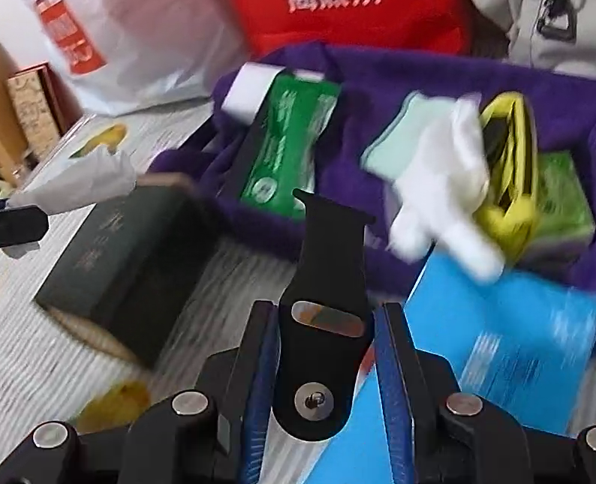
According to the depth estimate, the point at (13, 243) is 20.5 centimeters from the camera.
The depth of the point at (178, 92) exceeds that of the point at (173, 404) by 39.2 centimeters.
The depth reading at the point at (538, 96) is 31.5 centimeters.
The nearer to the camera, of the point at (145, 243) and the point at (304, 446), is the point at (304, 446).
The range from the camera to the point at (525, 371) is 16.0 centimeters.
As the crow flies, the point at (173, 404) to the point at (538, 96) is 34.6 centimeters.
